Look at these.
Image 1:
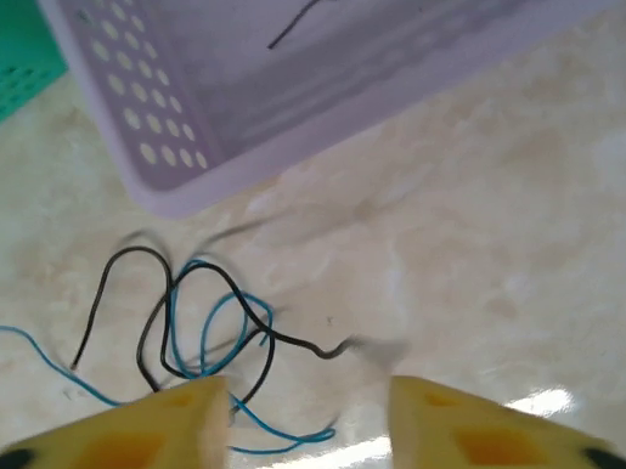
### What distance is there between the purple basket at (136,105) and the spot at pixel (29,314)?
roughly 158 millimetres

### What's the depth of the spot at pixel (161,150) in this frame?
Roughly 187 millimetres from the viewpoint.

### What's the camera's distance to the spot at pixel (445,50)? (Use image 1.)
That's 221 millimetres.

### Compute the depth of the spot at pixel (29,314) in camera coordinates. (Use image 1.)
Looks like 269 millimetres.

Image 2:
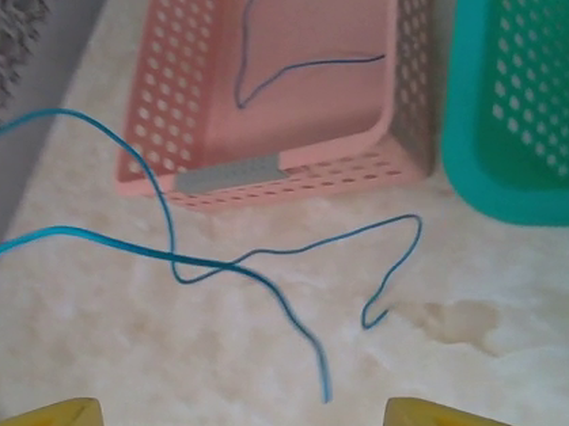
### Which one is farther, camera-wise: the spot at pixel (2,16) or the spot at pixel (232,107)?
The spot at pixel (2,16) is deeper.

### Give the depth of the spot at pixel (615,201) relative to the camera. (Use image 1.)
About 215 millimetres.

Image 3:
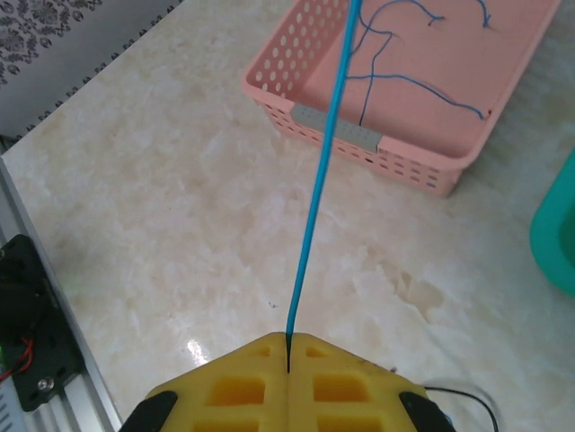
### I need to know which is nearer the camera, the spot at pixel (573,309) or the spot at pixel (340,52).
That would be the spot at pixel (573,309).

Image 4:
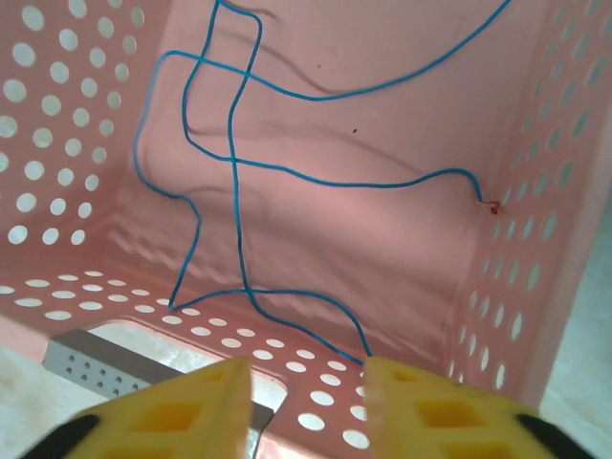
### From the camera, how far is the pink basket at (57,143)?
Roughly 173 millimetres from the viewpoint.

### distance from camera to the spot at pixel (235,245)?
About 198 millimetres from the camera.

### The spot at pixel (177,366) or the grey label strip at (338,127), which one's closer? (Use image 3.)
The grey label strip at (338,127) is closest.

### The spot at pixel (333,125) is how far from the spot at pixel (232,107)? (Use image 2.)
Somewhere around 103 millimetres.

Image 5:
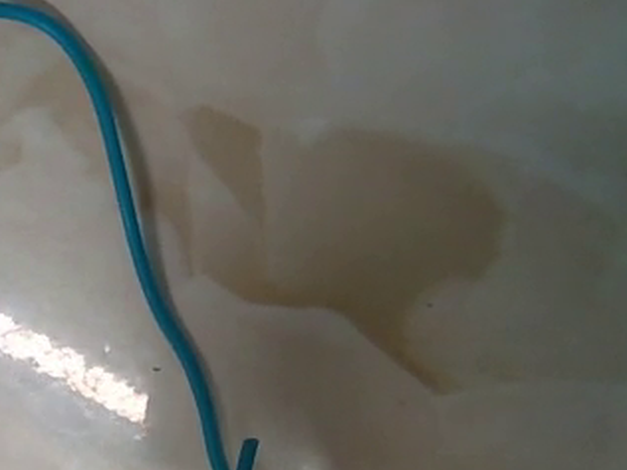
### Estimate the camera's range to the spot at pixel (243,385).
Depth: 101 millimetres.

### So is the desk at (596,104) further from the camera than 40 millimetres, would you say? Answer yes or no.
Yes

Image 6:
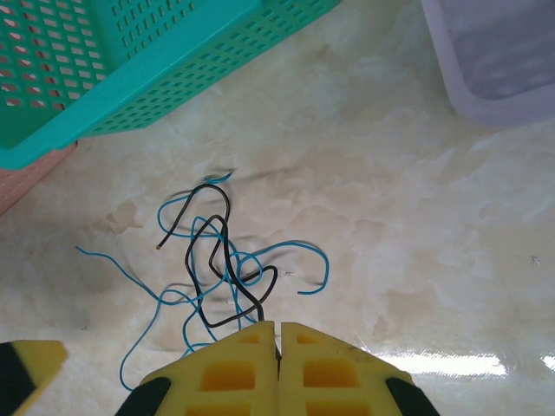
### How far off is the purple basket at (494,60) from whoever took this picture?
Close to 186 millimetres.

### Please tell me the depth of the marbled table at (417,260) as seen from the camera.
210 millimetres.

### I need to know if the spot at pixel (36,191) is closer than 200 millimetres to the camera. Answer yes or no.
No

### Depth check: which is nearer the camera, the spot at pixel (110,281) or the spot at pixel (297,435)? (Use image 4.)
the spot at pixel (297,435)

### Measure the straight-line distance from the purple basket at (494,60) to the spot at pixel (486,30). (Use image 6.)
About 17 millimetres, straight-line.

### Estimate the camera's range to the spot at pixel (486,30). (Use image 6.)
I'd estimate 186 millimetres.

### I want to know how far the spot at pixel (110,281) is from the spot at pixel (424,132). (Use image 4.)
I get 171 millimetres.

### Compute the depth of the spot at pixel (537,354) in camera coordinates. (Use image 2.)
Roughly 271 millimetres from the viewpoint.

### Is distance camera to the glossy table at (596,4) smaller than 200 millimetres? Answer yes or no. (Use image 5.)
Yes

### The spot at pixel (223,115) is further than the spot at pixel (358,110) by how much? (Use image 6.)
The spot at pixel (223,115) is farther by 41 millimetres.

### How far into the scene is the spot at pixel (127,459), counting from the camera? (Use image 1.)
73 millimetres from the camera.

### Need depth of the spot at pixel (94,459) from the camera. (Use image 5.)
That's 105 millimetres.

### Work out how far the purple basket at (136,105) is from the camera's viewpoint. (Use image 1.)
The depth is 184 millimetres.

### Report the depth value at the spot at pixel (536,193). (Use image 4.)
I'd say 120 millimetres.

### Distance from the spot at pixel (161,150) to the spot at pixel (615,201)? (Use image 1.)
Roughly 199 millimetres.

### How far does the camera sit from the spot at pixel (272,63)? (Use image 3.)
Approximately 340 millimetres.

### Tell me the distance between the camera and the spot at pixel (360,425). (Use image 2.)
I'd estimate 306 millimetres.

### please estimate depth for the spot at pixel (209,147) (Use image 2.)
Looks like 446 millimetres.

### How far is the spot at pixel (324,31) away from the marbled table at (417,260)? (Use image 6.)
The distance is about 160 millimetres.

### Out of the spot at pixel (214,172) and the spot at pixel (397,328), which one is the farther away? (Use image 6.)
The farther one is the spot at pixel (214,172).

